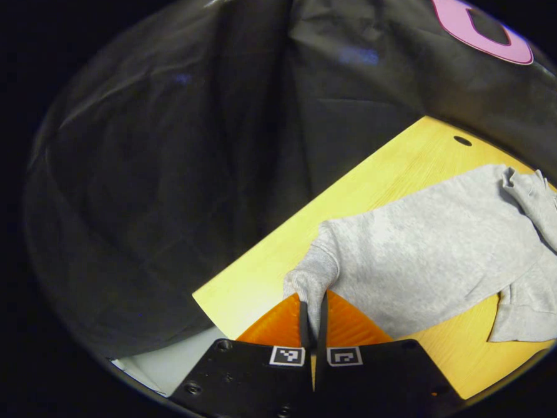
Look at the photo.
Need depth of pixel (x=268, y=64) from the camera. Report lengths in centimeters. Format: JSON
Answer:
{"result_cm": 38.0}
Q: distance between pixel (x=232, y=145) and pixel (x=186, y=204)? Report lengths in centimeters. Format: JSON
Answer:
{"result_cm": 18.7}
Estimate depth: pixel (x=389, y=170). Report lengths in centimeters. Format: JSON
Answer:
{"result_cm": 26.3}
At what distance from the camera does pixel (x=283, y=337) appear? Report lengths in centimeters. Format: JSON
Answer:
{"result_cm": 7.7}
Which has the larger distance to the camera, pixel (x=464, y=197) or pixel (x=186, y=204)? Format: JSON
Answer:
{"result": "pixel (x=186, y=204)"}
